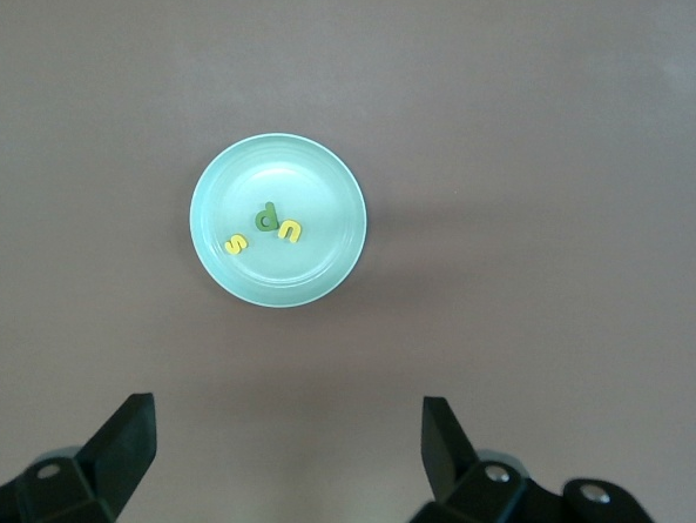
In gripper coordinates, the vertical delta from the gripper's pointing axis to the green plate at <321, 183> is 85 mm up.
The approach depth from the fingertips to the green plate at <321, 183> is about 373 mm.
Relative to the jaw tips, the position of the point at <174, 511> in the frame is lower.
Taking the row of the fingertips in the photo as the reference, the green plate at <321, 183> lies above it.
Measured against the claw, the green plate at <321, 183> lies right.
